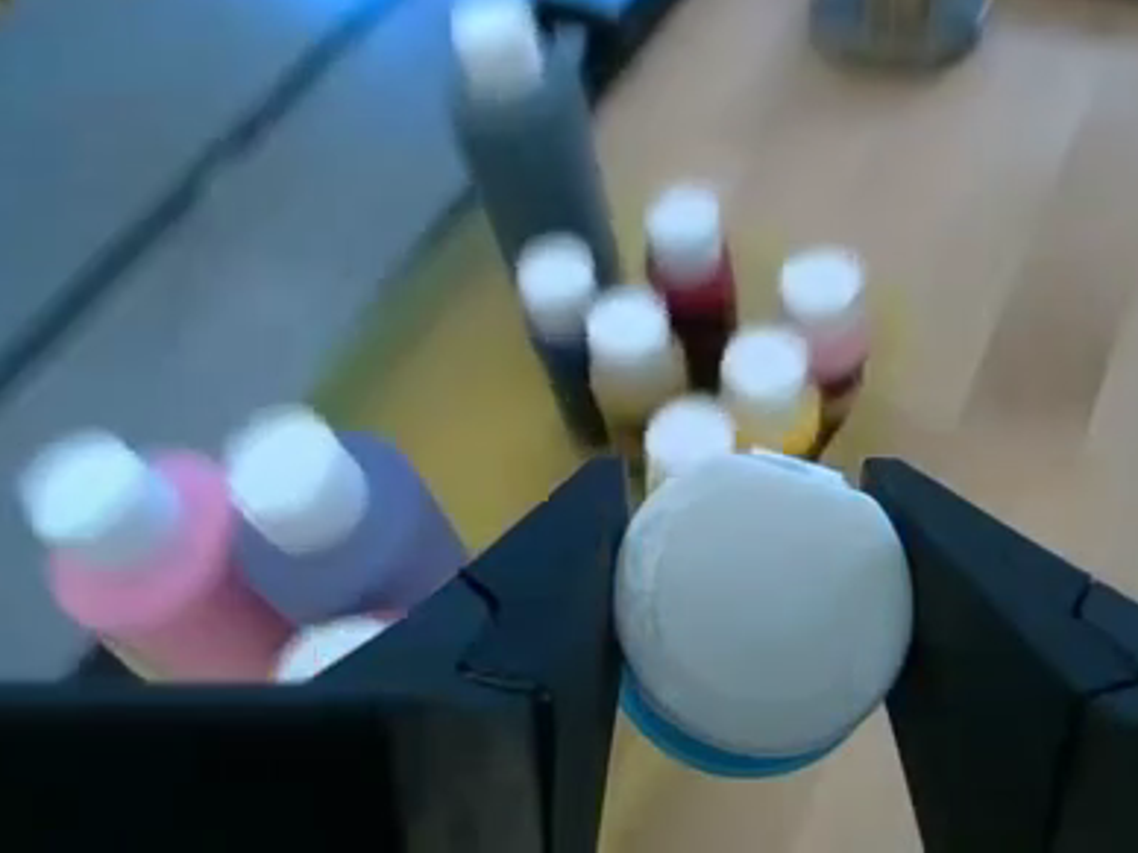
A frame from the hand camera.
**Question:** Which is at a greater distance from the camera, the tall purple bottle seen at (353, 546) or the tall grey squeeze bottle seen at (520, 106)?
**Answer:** the tall grey squeeze bottle

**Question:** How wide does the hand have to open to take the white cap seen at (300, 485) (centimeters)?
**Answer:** ~3.5 centimeters

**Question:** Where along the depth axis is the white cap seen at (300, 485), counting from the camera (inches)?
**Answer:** ~8.5 inches

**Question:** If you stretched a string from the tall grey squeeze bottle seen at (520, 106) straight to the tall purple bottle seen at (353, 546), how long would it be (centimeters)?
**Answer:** ~15.9 centimeters

